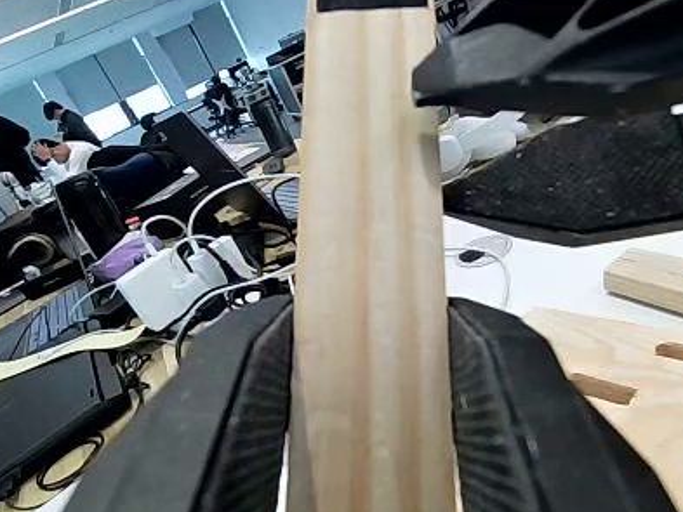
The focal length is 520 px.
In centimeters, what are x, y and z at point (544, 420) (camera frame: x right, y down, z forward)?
(2.5, 2.0, 6.1)

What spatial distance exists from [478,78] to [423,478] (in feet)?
0.23

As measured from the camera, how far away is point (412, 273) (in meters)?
0.10

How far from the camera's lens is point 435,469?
8.2 cm

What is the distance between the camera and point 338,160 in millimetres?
105

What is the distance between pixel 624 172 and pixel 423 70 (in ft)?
0.18

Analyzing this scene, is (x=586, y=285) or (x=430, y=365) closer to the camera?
(x=430, y=365)

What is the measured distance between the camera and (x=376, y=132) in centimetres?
10.7

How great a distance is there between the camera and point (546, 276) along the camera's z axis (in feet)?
1.46

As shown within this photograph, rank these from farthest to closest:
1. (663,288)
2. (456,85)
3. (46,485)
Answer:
(46,485) → (663,288) → (456,85)

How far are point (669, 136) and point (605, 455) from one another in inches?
3.90

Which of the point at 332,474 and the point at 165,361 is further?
the point at 165,361

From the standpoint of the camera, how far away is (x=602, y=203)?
0.12m

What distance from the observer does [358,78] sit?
0.367 feet

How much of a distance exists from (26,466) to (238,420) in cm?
60.3

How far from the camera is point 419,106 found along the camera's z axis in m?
0.11

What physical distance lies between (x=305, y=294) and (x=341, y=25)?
60mm

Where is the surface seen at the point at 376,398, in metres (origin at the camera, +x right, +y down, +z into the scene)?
(0.006, 0.024, 0.087)

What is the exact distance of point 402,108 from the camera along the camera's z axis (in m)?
0.11

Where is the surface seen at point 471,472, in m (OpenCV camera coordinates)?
(0.019, 0.032, 0.075)

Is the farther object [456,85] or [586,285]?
[586,285]

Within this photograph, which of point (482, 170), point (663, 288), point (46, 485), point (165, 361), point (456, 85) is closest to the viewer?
point (456, 85)

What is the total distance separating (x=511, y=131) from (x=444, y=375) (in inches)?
28.49
